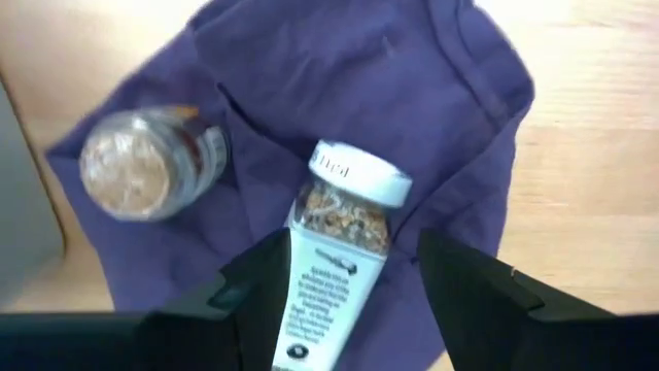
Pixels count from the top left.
### If the photo were cut along a vertical line running between the small round jar near (143, 165) and the white-capped spice jar near (340, 242), which piece would hold the white-capped spice jar near (340, 242), the left or right one?
right

### Suppose a fan blew on the small round jar near (143, 165) from the side that faces away from the centre of the picture. Which way would it get pushed, left or right?
right

### In standard image coordinates, where y grows downward, which of the white-capped spice jar near (340, 242) or the small round jar near (143, 165) has the smaller y value?
the small round jar

